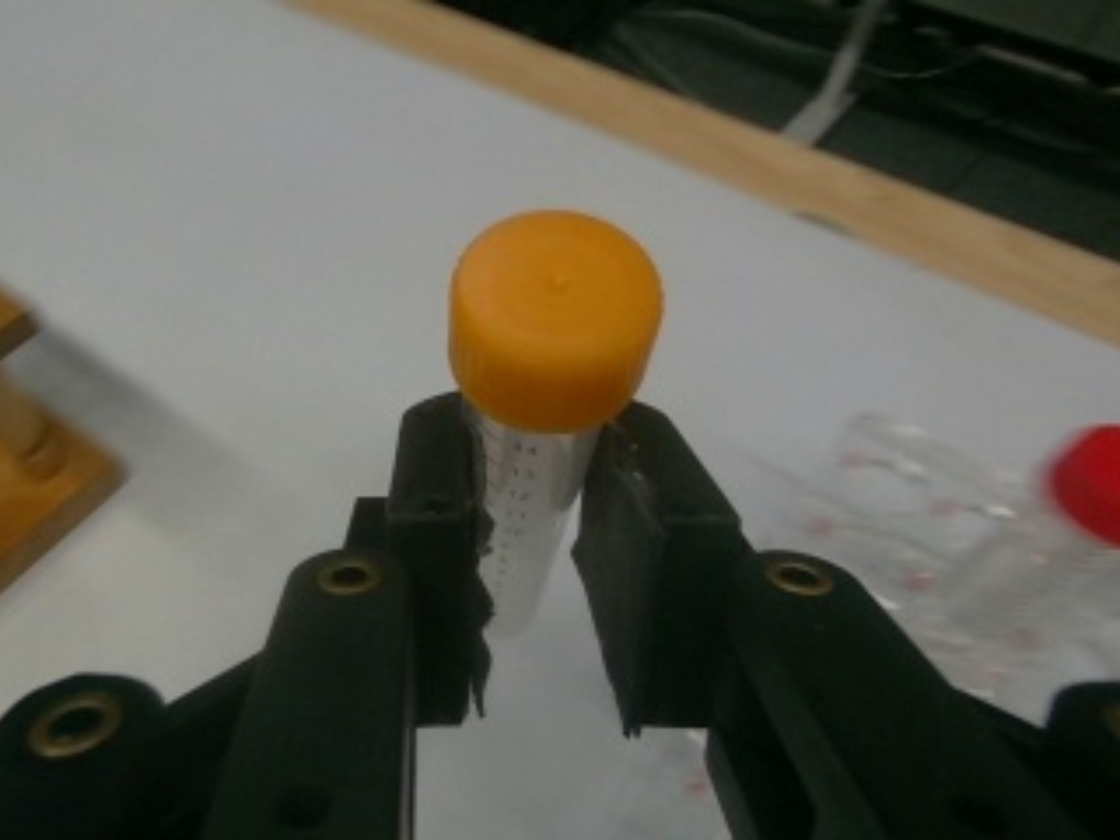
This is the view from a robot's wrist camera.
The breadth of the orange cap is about 16 mm.
